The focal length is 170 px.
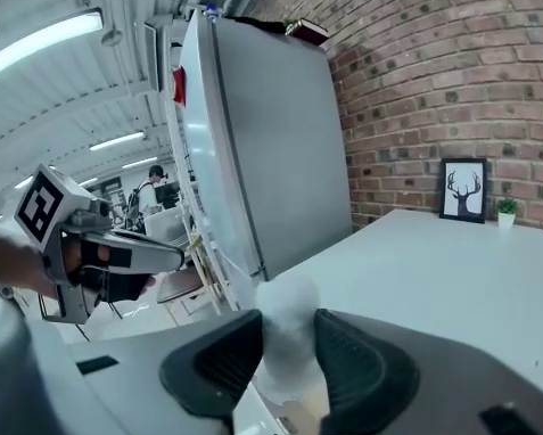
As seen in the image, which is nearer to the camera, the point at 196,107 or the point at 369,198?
the point at 196,107

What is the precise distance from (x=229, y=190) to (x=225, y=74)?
1.103 ft

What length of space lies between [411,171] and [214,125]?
68.3 cm

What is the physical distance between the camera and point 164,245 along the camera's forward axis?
18.3 centimetres

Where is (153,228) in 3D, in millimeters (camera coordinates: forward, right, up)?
(1331, -1003, -81)

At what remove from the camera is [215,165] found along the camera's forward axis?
45.7cm

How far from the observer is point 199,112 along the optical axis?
0.458 meters

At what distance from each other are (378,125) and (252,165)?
0.541 meters

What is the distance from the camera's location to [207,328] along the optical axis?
0.076m

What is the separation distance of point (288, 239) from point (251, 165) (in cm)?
27.0

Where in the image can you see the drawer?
[276,429]

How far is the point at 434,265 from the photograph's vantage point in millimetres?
261

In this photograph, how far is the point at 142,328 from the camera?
121.1cm

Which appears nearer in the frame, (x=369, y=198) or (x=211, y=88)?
(x=211, y=88)

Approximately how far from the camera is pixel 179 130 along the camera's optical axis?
81.4 centimetres

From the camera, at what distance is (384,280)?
0.278 m

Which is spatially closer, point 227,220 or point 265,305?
point 265,305

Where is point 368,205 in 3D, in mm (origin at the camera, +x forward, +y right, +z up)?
(741, 453, 61)
